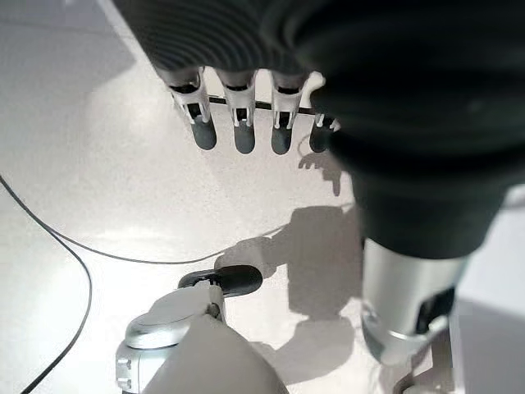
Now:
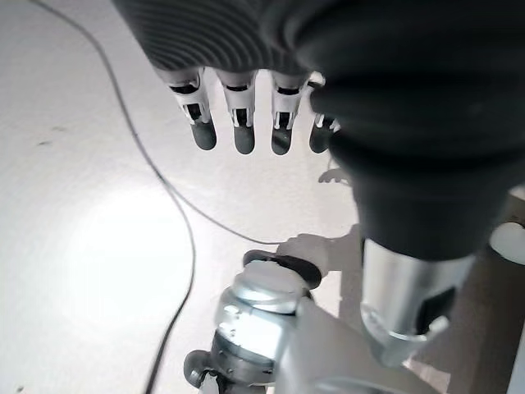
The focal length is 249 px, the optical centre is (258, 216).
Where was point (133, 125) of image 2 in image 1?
[13, 192]
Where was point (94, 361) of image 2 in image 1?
out of view
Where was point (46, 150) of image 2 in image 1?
out of view
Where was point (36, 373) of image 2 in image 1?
out of view
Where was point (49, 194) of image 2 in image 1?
out of view
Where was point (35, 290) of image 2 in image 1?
out of view
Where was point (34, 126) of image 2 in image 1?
out of view
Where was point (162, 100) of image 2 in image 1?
[39, 157]
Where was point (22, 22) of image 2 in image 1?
out of view
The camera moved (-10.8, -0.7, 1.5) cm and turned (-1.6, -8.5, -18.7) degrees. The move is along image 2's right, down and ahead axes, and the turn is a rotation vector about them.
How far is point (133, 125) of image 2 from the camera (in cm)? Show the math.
Match in image 1: (13, 192)
Lens distortion: small
Corrected for the turn = (13, 192) rotated by (1.6, 8.5, 18.7) degrees = (94, 125)
Disparity in x = 94 - 133 = -39 px
Pixels from centre = 94 - 258 = -164 px
Depth = (focal length · move right - pixels from centre · move ahead) / disparity = (249 · (-10.8) - (-164) · 1.5) / (-39) = (-2689.2 - (-246)) / (-39) = -2443.2 / (-39) = 62.6 cm
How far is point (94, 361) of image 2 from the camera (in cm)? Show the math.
Match in image 1: out of view, so can't triangulate
Depth ≈ 56.9 cm
